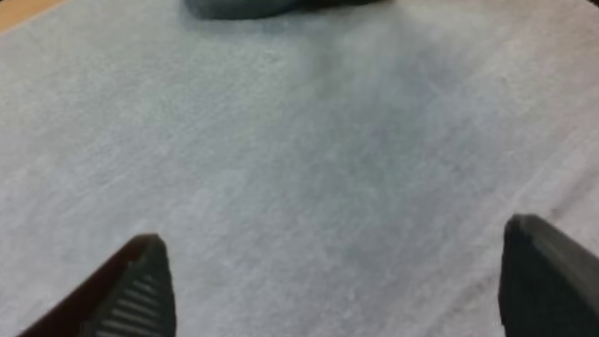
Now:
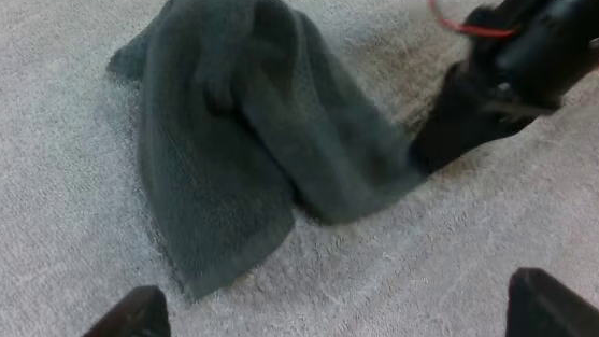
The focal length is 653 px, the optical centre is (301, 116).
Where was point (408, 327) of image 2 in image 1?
out of view
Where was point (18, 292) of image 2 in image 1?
out of view
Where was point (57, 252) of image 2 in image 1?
out of view
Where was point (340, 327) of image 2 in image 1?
out of view
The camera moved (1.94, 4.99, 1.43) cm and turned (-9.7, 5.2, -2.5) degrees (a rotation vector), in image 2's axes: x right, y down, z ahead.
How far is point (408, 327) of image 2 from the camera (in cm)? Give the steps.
Same point in image 1: out of view, so can't triangulate
Estimated depth ≈ 38.1 cm
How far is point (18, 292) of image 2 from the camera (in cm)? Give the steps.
Same point in image 1: out of view, so can't triangulate
Estimated depth ≈ 36.3 cm
